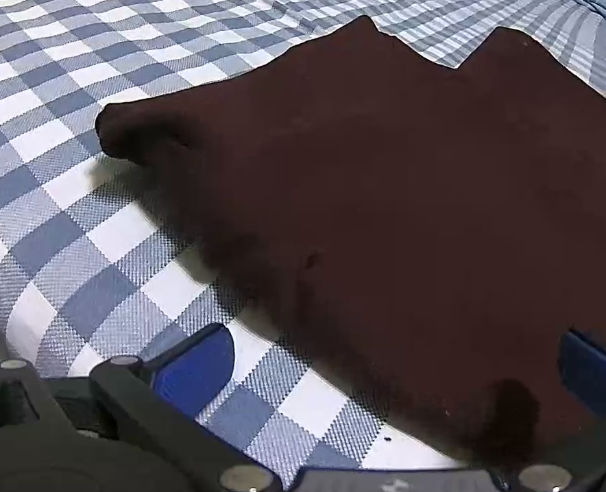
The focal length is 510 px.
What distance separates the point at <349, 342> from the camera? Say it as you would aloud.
one hundred fifty-three millimetres
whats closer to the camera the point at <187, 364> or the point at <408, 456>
the point at <187, 364>
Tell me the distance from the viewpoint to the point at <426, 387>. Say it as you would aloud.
one hundred fifty-one millimetres
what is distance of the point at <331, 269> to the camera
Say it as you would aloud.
one hundred sixty-five millimetres
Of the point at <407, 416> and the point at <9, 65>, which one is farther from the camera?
the point at <9, 65>
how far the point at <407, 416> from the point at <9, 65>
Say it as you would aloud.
two hundred forty millimetres
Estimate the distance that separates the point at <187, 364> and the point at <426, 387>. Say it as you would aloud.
seventy-five millimetres
